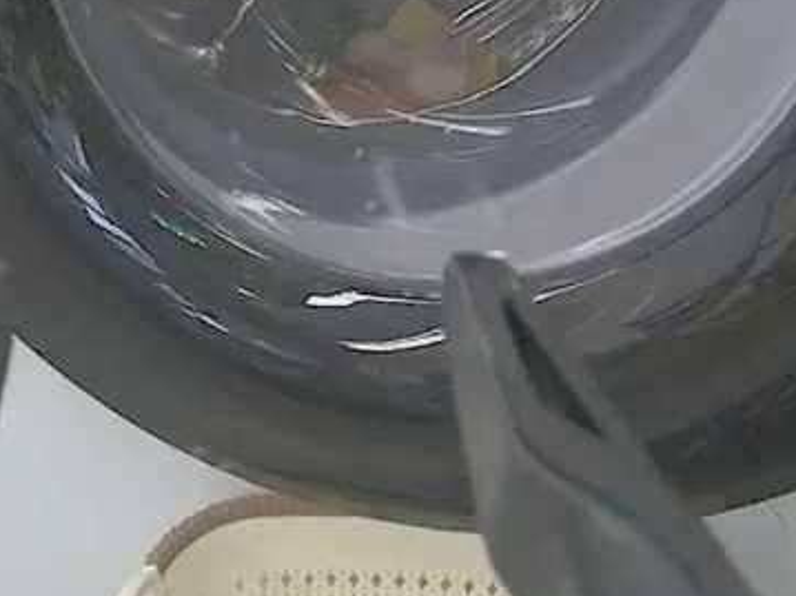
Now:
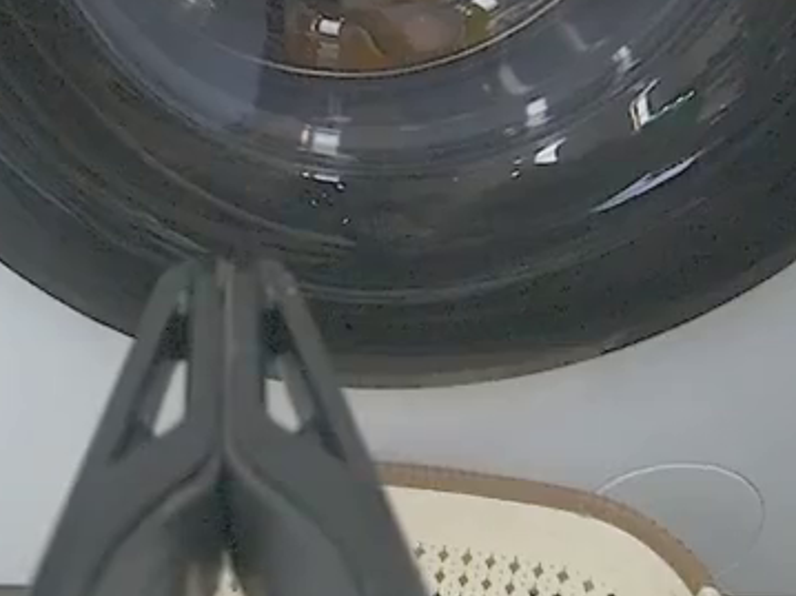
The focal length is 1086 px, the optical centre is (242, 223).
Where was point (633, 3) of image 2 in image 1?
[636, 38]
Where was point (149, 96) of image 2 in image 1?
[166, 144]
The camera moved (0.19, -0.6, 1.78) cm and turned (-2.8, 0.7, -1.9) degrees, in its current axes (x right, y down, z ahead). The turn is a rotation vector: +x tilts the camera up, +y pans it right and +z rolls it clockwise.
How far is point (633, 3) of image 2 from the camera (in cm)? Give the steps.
Match in image 1: (636, 38)
Lens distortion: small
With the camera's turn undone = (636, 38) rotated by (2.8, -0.7, 1.9) degrees = (631, -3)
Disparity in y = -3 - 3 = -6 px, too small to triangulate
Depth by eye ≈ 48.0 cm
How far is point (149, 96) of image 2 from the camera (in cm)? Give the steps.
Match in image 1: (166, 144)
Lens distortion: small
With the camera's turn undone = (166, 144) rotated by (2.8, -0.7, 1.9) degrees = (156, 88)
Disparity in y = 88 - 96 = -8 px, too small to triangulate
Depth by eye ≈ 49.1 cm
